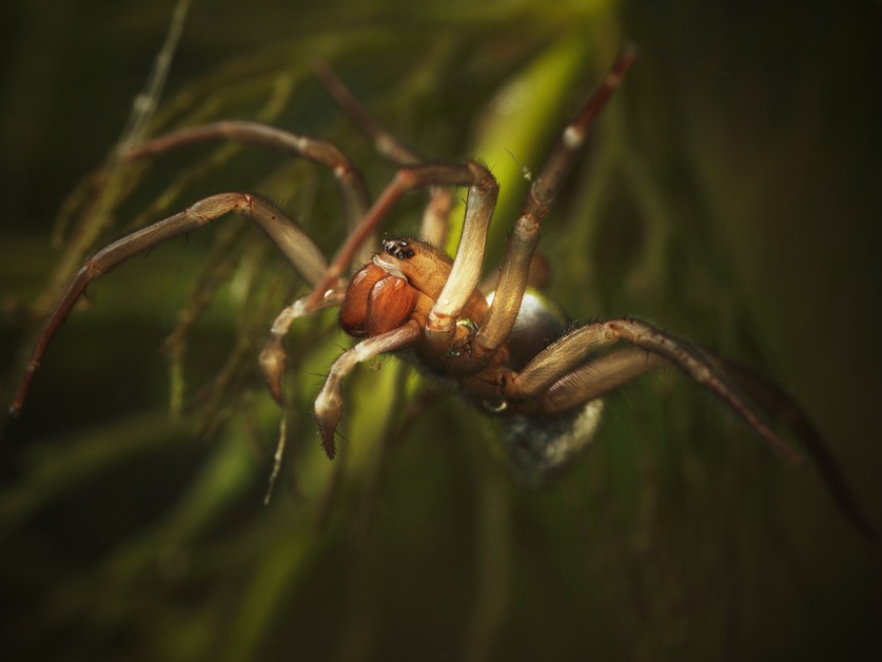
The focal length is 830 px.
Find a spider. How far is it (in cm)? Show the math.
Position in the image: (453, 299)
Opposite edges: (131, 154), (864, 521)
Size in pixels = sqrt((864 - 131)^2 + (521 - 154)^2) = 820 px
Real size ≈ 2.9 cm
Distance = focal length * real size / size in pixels = 830 * 2.9 / 820 = 2.9 cm
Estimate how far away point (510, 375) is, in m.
0.031
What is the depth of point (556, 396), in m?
0.030
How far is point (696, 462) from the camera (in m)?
0.038
